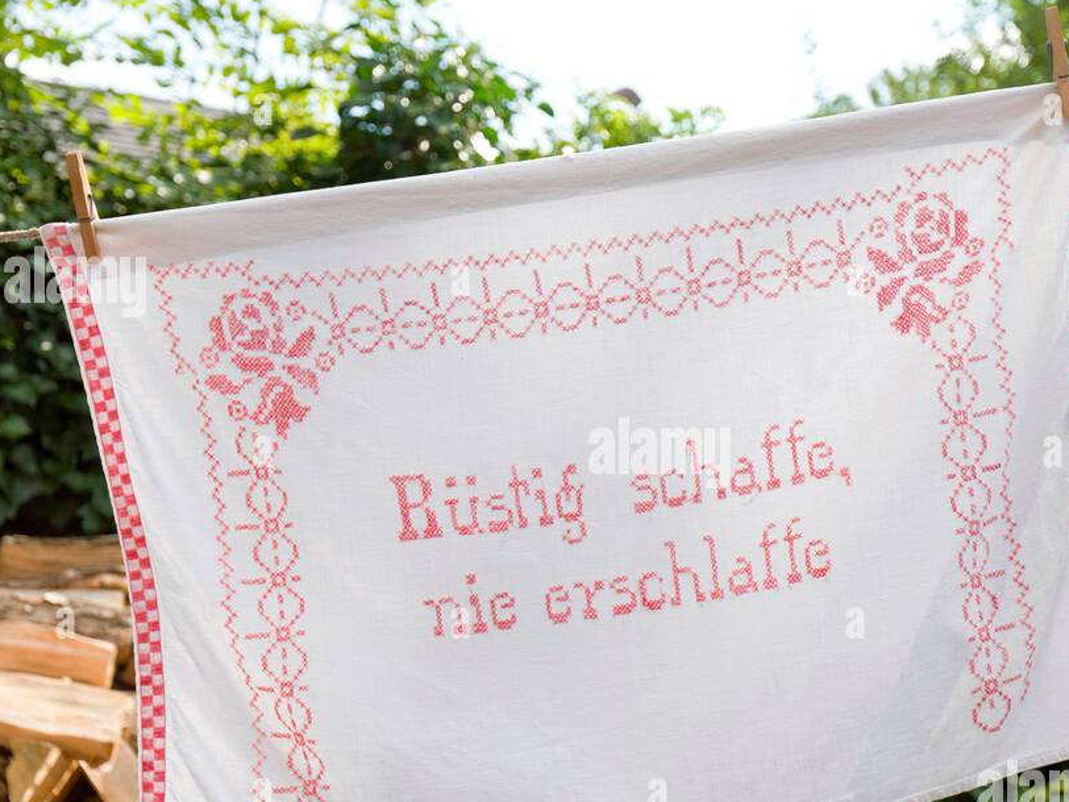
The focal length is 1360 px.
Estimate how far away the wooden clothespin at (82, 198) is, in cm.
198.1
